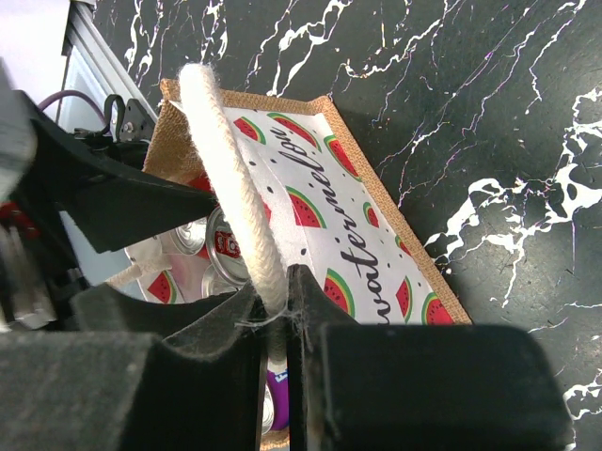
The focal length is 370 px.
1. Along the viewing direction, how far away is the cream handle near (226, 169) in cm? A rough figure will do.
9 centimeters
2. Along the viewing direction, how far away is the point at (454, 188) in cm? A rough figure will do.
27 centimeters
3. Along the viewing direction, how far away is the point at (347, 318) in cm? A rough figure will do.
9 centimeters
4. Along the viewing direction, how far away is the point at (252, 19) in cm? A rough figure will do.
35 centimeters
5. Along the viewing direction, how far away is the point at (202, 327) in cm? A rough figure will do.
8 centimeters
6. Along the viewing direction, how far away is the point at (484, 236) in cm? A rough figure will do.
26 centimeters
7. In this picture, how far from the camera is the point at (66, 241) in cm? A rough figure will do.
15 centimeters
